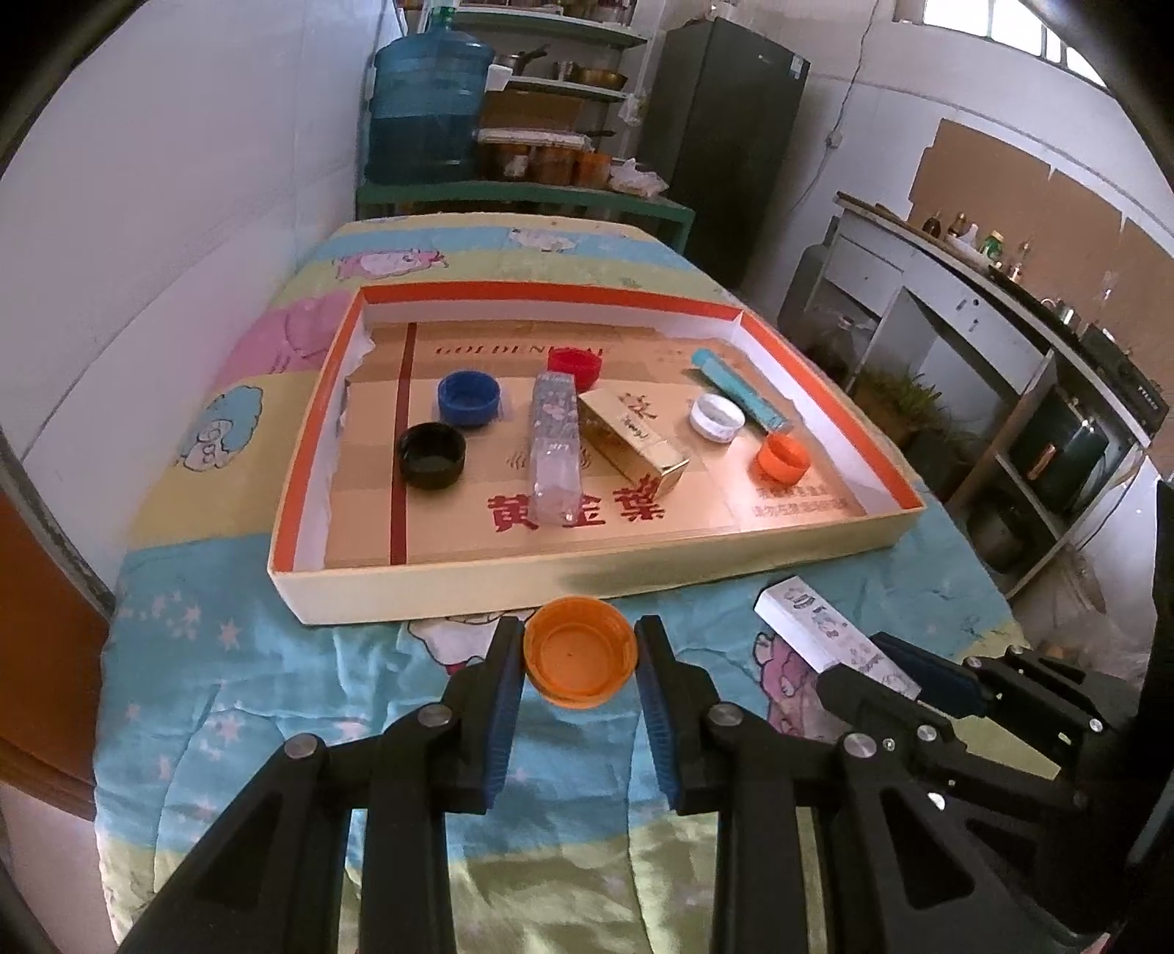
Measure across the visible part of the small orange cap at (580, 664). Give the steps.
Real span ≈ 3.0 cm
Opposite edges: (580, 596), (580, 708)
Span in pixels = 708 - 596 = 112 px
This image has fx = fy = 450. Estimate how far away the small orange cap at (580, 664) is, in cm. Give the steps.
Distance = focal length * real span / span in pixels = 450 * 3.0 / 112 = 12.1 cm
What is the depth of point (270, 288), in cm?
30.7
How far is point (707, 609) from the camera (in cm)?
16.7
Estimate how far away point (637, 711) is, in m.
0.14
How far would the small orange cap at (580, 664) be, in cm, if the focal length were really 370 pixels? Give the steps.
Distance = focal length * real span / span in pixels = 370 * 3.0 / 112 = 9.9 cm
